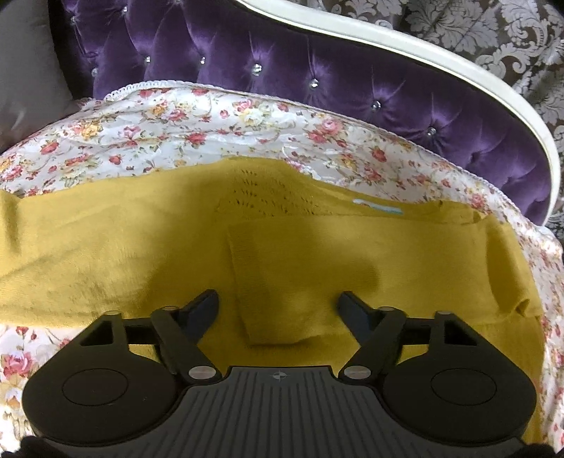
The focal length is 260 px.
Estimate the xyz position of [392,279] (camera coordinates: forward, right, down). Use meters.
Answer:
(0.185, 0.087, 0.034)

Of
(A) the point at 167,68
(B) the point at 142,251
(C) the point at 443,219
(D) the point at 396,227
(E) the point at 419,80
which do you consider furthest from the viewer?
(A) the point at 167,68

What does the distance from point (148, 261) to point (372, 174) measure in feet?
0.81

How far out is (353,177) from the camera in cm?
27.1

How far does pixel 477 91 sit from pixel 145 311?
0.51 metres

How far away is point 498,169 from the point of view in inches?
13.01

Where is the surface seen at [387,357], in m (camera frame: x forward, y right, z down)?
(0.068, 0.033, 0.037)

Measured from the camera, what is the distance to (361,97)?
0.34 m

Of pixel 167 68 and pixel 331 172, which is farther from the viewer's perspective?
pixel 167 68

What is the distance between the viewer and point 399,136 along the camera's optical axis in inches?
13.42

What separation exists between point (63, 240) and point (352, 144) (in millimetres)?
333

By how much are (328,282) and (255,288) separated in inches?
1.95

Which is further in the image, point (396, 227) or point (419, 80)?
point (419, 80)

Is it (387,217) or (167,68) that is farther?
(167,68)

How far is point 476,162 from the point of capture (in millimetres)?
340

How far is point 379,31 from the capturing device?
0.948 feet

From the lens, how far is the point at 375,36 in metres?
0.29

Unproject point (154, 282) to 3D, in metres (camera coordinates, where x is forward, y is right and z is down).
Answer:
(0.150, -0.077, 0.030)

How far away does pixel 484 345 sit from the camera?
0.06 m

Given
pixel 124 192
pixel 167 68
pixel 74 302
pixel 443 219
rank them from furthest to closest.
1. pixel 167 68
2. pixel 443 219
3. pixel 124 192
4. pixel 74 302

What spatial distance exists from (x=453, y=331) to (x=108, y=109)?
42.8 cm

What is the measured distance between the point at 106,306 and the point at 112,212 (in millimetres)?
83

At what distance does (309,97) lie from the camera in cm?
36.5
